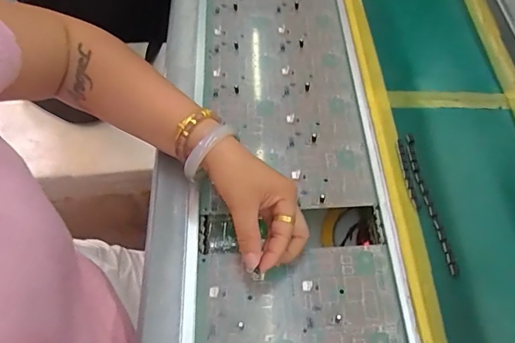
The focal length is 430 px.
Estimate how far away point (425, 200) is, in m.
0.422
